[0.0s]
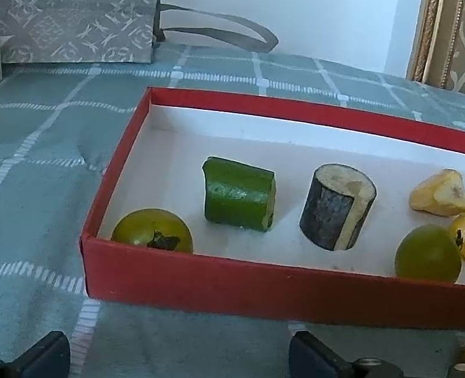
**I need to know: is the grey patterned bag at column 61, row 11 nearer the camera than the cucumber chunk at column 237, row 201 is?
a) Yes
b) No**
b

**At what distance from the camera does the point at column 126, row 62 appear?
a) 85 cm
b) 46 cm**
b

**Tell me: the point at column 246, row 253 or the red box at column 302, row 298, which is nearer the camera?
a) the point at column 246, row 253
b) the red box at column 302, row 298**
b

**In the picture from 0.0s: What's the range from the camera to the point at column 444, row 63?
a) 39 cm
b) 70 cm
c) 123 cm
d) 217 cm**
b

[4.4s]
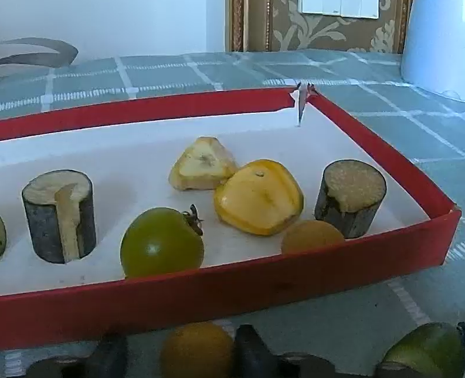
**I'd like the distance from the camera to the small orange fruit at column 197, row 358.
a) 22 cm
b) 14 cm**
b

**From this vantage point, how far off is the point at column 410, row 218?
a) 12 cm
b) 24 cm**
b

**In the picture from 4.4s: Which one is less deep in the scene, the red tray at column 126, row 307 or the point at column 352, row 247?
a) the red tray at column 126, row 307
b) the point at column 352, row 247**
a

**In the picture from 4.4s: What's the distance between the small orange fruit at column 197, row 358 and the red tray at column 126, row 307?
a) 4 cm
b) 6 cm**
a

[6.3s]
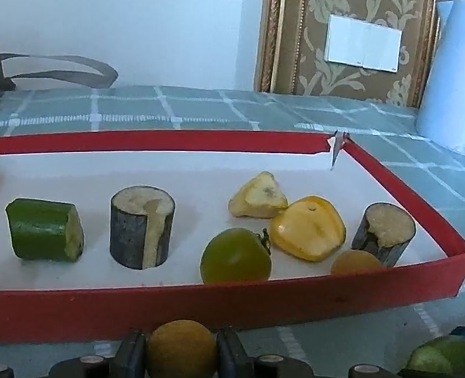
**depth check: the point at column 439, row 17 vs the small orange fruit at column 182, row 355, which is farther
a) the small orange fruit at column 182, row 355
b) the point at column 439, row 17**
b

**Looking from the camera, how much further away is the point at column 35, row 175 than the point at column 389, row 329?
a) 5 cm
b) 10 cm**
b

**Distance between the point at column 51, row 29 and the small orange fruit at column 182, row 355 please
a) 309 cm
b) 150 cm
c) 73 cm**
c

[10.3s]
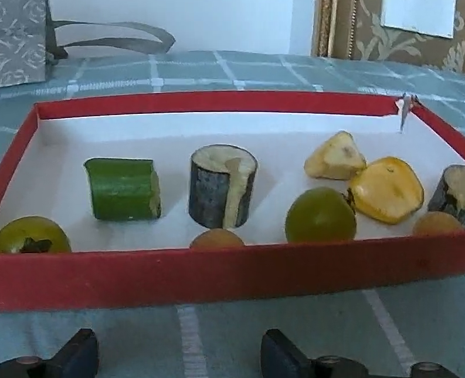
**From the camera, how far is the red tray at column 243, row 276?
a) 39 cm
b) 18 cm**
b

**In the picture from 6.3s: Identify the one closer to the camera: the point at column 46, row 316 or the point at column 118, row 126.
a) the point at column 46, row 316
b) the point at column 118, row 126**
a

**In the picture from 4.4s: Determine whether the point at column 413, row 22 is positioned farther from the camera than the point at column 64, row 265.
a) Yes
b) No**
a

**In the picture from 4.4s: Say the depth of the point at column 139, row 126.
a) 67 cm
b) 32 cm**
b

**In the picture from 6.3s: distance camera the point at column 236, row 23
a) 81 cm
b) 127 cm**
a

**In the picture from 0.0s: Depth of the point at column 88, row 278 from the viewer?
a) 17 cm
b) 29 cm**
a

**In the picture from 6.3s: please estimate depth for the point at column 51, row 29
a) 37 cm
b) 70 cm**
b

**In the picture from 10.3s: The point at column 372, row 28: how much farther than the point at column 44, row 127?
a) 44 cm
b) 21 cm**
a

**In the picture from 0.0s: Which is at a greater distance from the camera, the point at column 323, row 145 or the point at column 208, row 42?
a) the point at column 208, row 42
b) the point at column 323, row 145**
a

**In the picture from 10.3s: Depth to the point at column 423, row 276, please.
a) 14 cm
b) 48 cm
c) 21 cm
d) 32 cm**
c

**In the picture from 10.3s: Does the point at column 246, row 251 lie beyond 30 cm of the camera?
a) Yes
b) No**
b

